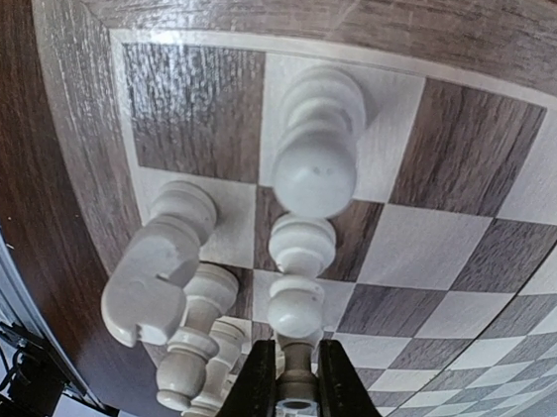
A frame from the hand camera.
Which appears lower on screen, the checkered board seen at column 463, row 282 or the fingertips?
The fingertips
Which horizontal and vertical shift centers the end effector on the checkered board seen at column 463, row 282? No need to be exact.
Right: 5 centimetres, then up: 2 centimetres
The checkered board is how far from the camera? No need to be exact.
Around 9 centimetres
